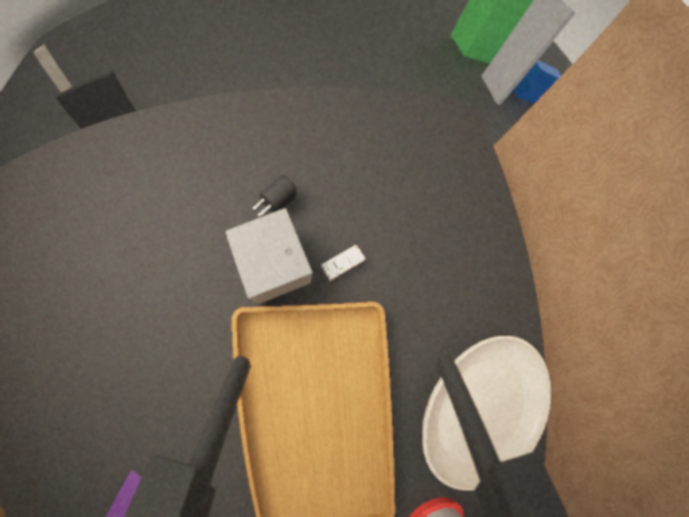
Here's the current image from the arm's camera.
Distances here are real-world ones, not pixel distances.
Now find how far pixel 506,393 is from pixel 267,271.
39.1cm
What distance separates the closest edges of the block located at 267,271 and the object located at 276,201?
2.0cm
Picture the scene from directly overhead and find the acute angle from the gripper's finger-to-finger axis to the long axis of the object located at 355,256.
32°
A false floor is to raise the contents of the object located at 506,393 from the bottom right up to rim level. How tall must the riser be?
3.0cm
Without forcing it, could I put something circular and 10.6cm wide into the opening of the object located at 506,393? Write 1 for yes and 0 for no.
1
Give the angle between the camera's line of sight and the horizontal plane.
73°
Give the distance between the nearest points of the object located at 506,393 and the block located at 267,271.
20.5cm
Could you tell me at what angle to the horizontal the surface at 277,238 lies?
0°
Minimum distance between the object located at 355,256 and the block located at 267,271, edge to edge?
2.1cm
